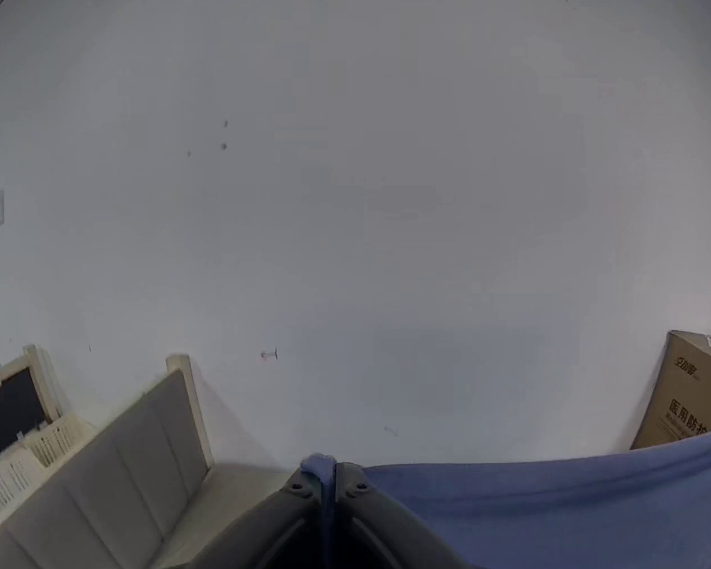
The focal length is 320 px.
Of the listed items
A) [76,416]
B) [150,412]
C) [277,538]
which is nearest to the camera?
[277,538]

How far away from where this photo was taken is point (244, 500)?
2.337 feet

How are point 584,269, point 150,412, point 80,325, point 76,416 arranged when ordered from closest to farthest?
point 150,412 < point 584,269 < point 80,325 < point 76,416

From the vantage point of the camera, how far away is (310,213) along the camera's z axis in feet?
2.389

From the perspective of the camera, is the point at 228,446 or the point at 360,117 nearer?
the point at 360,117

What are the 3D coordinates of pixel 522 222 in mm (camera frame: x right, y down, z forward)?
(395, -156, 693)

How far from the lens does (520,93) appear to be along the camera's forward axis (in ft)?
2.078

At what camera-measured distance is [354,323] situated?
0.770 meters

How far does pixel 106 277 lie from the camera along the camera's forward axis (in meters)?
0.796

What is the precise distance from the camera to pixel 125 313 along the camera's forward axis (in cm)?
81.2

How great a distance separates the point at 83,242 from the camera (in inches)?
30.67

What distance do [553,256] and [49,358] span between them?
179.5cm

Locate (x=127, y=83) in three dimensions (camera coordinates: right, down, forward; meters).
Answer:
(-0.653, -0.641, 0.679)

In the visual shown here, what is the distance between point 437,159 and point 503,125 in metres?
0.190

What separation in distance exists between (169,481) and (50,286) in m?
0.862

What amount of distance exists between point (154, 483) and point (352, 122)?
0.975 m

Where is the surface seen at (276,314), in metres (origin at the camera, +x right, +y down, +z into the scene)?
(-0.197, 0.073, 0.780)

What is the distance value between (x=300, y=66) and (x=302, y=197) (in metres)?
0.337

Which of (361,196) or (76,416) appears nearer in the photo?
(361,196)

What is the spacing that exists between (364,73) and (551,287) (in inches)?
26.63

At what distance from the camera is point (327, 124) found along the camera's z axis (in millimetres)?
686

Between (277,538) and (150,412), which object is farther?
(150,412)

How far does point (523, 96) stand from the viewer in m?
0.634
